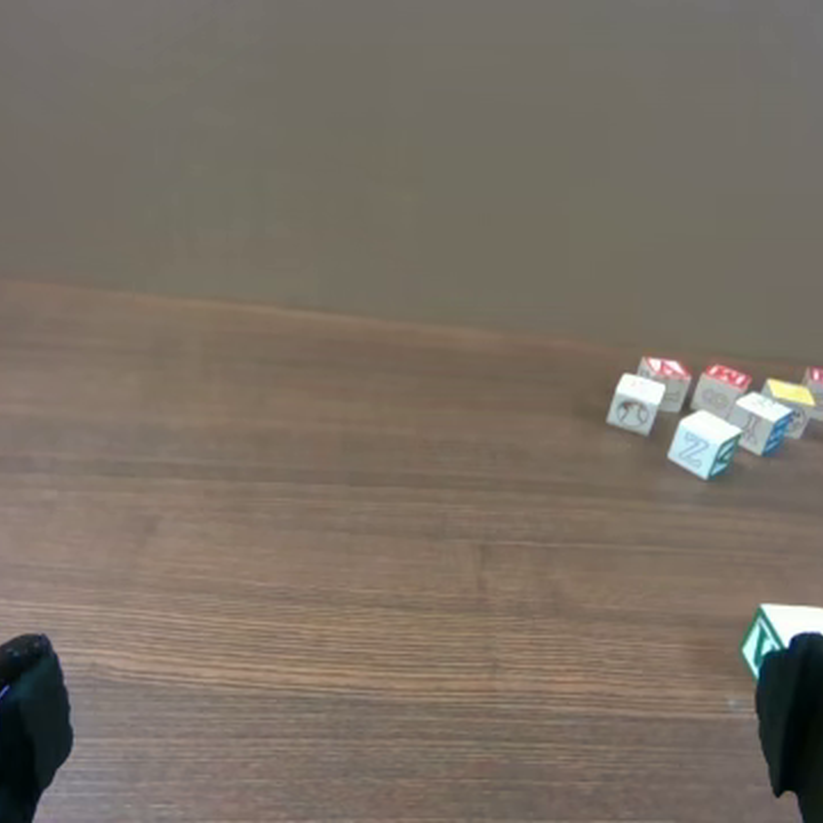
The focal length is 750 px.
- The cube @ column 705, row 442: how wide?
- 1.4 in, roughly.
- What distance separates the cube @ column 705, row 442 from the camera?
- Around 18.4 in.
